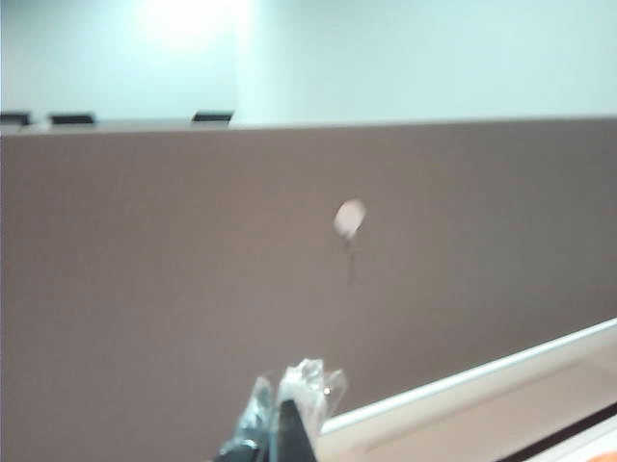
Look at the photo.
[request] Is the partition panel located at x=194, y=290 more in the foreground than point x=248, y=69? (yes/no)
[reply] yes
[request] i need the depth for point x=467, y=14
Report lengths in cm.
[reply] It's roughly 155.9 centimetres from the lens.
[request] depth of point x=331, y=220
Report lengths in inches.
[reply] About 17.1 inches from the camera.
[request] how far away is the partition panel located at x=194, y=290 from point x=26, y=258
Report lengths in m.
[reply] roughly 0.127 metres
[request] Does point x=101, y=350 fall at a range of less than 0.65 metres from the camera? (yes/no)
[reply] yes
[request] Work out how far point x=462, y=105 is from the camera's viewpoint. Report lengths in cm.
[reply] Depth: 161.7 centimetres.
